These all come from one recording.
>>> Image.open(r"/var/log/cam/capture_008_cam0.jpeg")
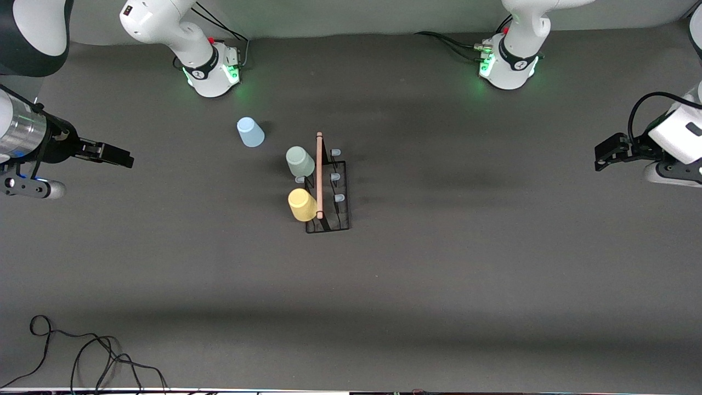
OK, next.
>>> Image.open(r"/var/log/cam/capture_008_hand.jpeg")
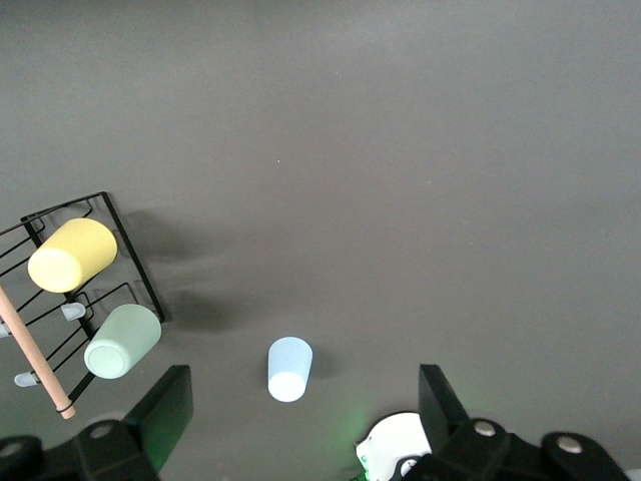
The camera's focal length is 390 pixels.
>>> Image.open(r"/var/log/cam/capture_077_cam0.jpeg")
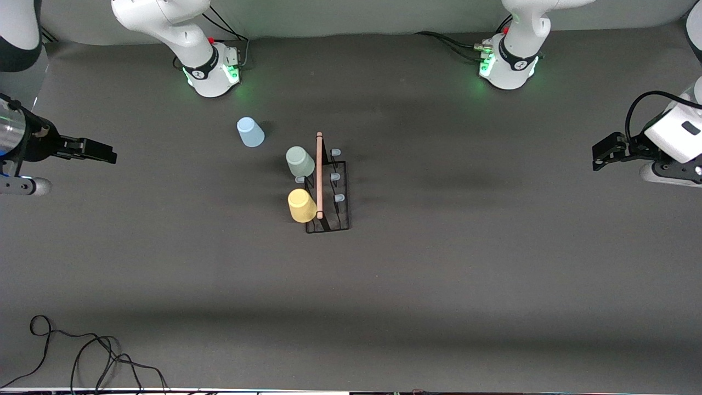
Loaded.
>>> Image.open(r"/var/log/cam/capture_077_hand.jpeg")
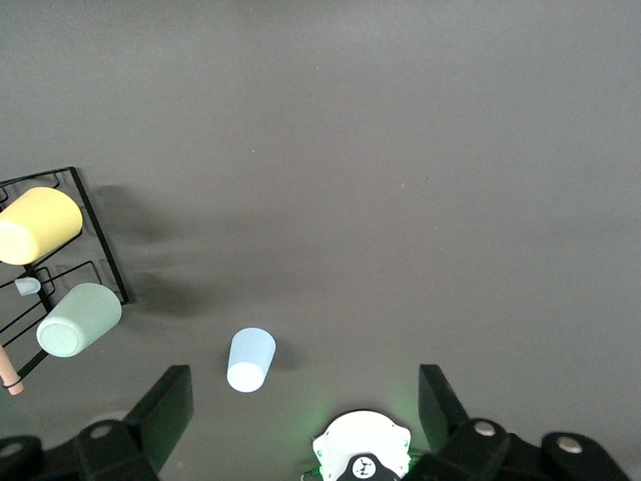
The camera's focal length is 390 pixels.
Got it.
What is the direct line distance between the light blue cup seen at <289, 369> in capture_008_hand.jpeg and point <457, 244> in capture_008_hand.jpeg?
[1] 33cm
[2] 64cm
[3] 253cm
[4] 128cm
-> [1]
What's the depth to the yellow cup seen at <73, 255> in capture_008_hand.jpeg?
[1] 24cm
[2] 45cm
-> [2]
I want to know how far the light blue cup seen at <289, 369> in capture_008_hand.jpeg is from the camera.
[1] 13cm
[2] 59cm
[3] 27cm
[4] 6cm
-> [2]
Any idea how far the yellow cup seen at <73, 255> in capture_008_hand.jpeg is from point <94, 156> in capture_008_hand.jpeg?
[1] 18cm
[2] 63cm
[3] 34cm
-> [1]
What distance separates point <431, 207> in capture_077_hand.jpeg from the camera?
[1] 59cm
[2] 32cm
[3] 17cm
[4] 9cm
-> [1]
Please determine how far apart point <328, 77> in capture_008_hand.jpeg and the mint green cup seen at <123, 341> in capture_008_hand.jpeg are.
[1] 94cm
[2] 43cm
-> [2]
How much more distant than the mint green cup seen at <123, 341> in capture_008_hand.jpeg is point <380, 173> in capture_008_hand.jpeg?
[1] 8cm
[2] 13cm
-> [1]
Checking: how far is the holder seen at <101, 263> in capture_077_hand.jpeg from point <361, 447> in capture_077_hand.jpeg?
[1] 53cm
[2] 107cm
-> [1]
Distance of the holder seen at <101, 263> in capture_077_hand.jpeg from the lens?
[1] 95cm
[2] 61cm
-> [2]
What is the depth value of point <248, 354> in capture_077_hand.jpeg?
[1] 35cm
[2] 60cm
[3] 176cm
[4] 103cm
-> [2]
